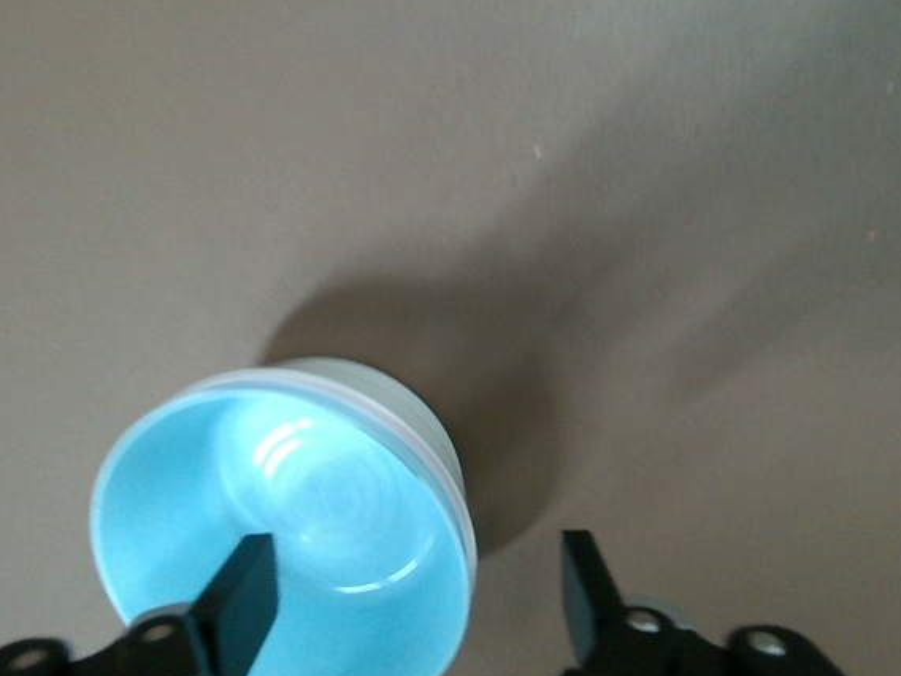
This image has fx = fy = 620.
Q1. What is the fingertip distance to the light blue bowl at pixel (313, 453)? Report lengths in inches. No need to be exact.
A1. From the fingertips, the distance to the light blue bowl at pixel (313, 453) comes to 3 in.

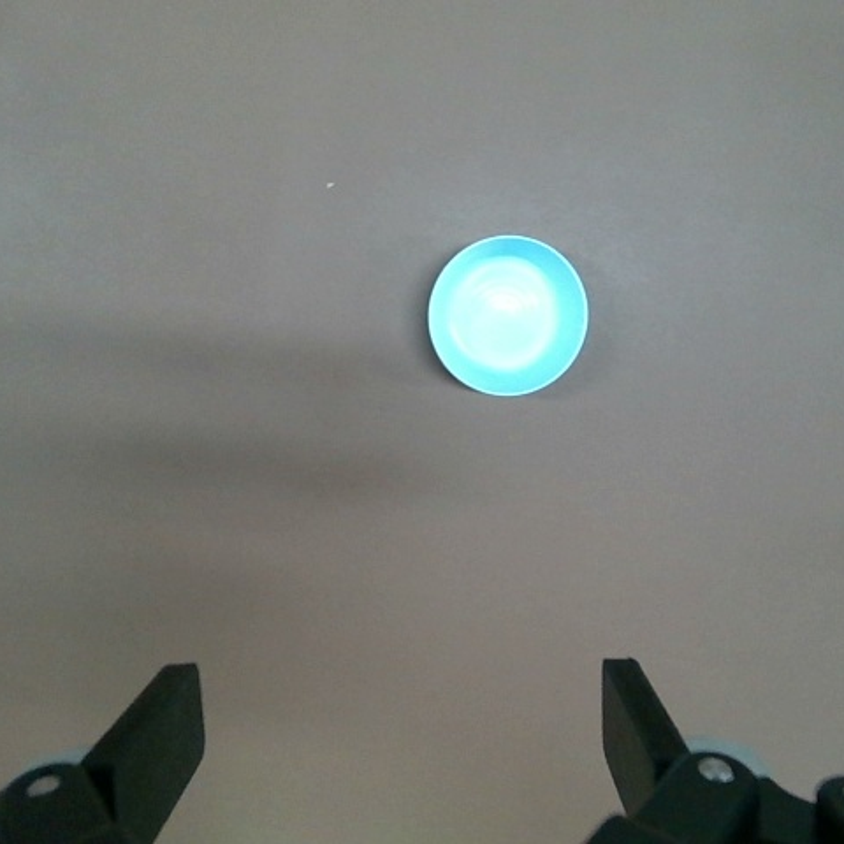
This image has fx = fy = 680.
Q2. What is the fingertip distance to the light blue bowl at pixel (507, 308)? Report lengths in inches. No need to be exact.
A2. From the fingertips, the distance to the light blue bowl at pixel (507, 308) comes to 16 in.

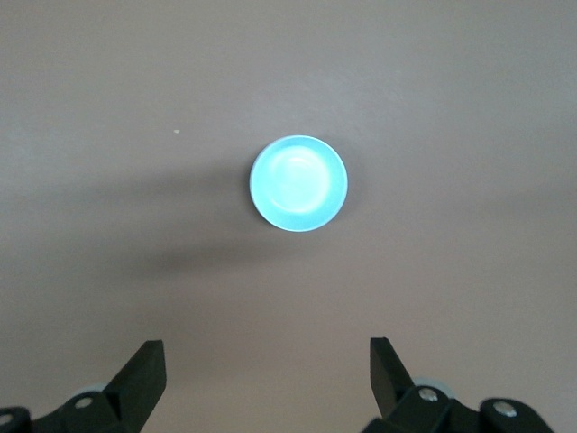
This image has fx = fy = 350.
Q3. What is the fingertip distance to the light blue bowl at pixel (299, 182)? Report lengths in inches. No need to be exact.
A3. From the fingertips, the distance to the light blue bowl at pixel (299, 182) comes to 13 in.

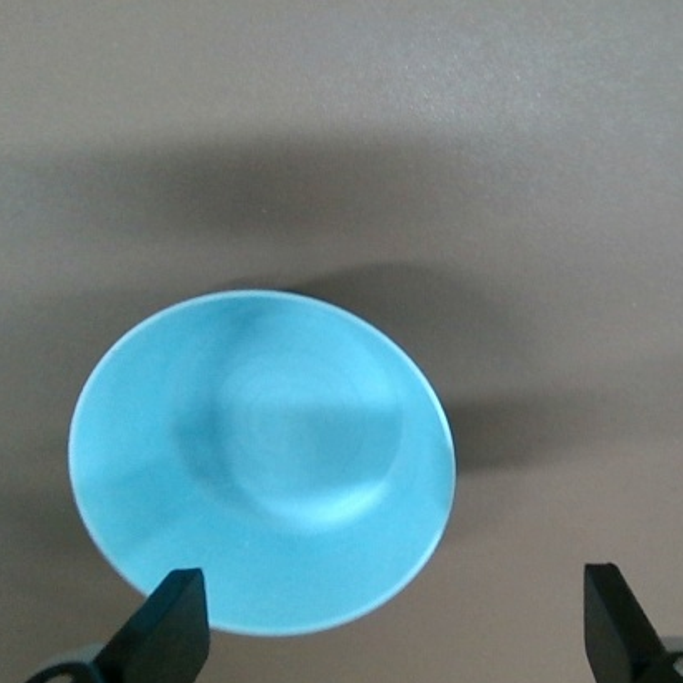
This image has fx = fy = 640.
Q4. What is the fingertip distance to the light blue bowl at pixel (259, 441)? Report lengths in inches. No need to be exact.
A4. From the fingertips, the distance to the light blue bowl at pixel (259, 441) comes to 4 in.

